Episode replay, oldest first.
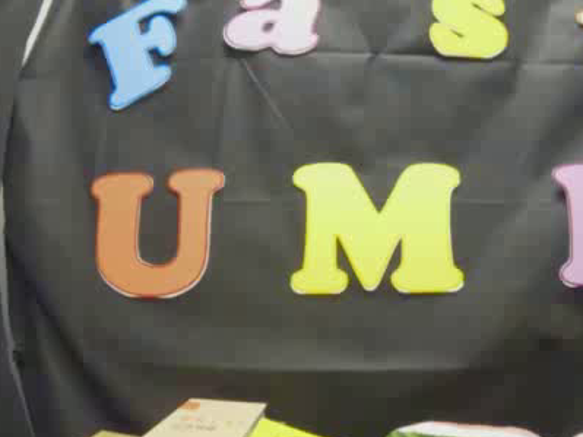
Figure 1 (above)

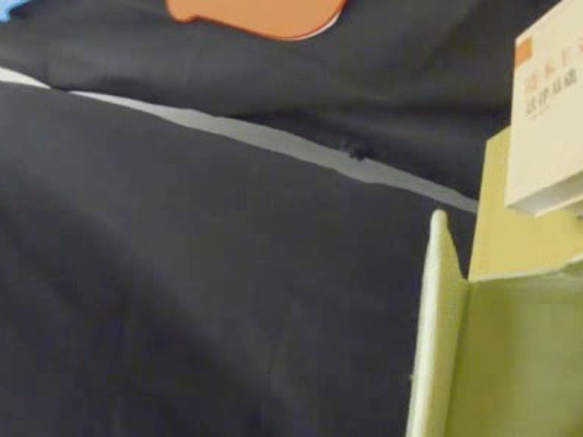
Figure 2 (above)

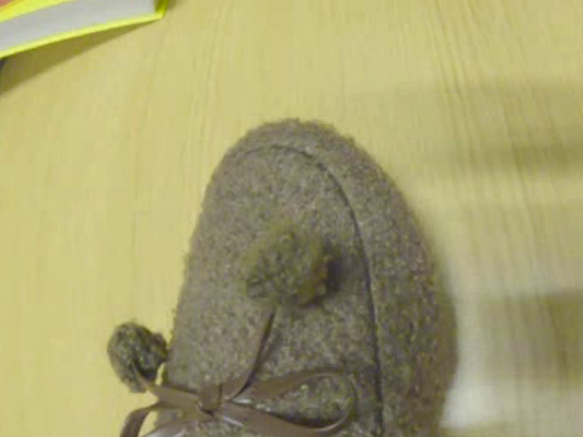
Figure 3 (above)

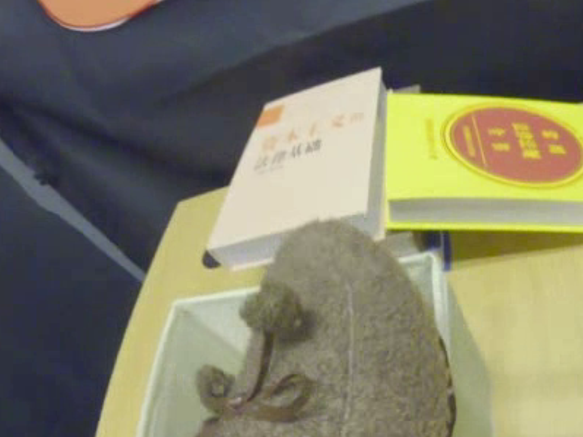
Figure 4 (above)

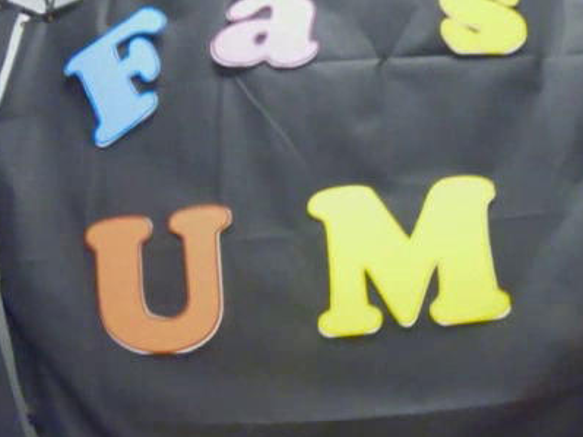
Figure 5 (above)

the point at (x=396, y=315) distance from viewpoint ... 33.2 inches
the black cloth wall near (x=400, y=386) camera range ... 31.6 inches
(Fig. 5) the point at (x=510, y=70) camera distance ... 34.8 inches
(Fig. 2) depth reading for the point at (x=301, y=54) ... 32.3 inches
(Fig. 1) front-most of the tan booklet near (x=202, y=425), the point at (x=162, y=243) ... the tan booklet near (x=202, y=425)
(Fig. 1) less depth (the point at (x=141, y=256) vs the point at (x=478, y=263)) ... the point at (x=478, y=263)
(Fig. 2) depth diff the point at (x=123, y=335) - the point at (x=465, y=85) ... 7.0 inches
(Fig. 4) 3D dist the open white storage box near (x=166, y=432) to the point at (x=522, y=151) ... 15.7 inches
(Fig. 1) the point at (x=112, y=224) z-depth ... 44.4 inches
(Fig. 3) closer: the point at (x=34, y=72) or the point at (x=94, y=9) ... the point at (x=94, y=9)
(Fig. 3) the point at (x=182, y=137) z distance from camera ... 9.8 inches
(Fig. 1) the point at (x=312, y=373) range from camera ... 37.6 inches
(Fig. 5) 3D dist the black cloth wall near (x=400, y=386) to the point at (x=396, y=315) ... 6.0 inches
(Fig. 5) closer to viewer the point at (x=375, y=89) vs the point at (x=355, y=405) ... the point at (x=355, y=405)
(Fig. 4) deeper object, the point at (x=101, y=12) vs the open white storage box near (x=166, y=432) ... the point at (x=101, y=12)
